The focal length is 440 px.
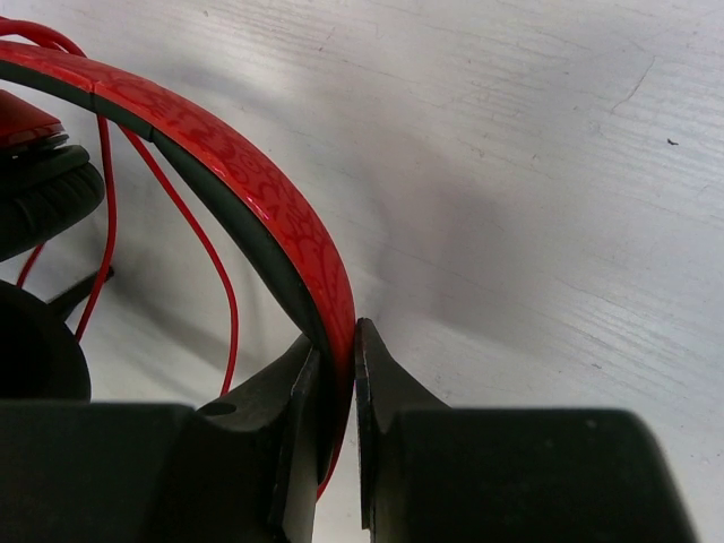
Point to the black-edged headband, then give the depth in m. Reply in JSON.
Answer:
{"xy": [227, 158], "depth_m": 0.102}

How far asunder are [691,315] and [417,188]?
9.6 centimetres

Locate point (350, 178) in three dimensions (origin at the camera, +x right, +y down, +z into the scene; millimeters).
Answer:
(-5, -38, 166)

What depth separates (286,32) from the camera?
0.156 metres

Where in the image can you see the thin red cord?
(194, 226)

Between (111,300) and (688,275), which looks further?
(111,300)

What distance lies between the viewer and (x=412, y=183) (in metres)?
0.158

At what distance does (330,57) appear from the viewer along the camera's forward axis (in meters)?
0.153

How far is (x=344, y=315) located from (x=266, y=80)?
4.04 inches

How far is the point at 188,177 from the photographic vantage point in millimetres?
102

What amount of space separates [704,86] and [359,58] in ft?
0.331

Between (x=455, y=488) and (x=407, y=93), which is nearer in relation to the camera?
(x=455, y=488)

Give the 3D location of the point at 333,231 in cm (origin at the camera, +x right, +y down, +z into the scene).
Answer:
(-1.2, -1.9, 17.7)

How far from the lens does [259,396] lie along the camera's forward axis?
8.3 centimetres

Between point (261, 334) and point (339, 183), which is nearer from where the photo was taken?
point (339, 183)

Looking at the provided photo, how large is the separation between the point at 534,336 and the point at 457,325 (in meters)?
0.028

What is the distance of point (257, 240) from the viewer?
0.103 meters

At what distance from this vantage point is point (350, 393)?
0.119 m

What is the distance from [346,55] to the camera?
5.96 inches
